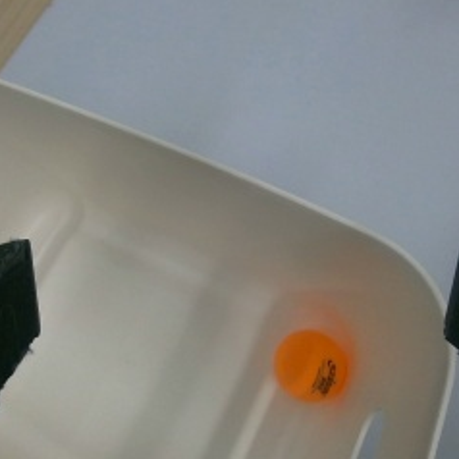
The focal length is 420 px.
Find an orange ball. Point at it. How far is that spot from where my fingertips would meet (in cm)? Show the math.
Where the fingertips would meet: at (240, 255), depth ≈ 11.4 cm
Orange ball: at (311, 357), depth ≈ 25.5 cm
Forward = object depth - fingertip depth = 25.5 - 11.4 = 14.1 cm
Right of the fingertips ≈ 5.6 cm
Down from the fingertips ≈ 7.2 cm
Distance = √(forward² + right² + down²) = √(14.1² + 5.6² + 7.2²) = 16.8 cm
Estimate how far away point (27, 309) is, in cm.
8.2
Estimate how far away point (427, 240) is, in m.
0.283
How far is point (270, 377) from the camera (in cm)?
26.5
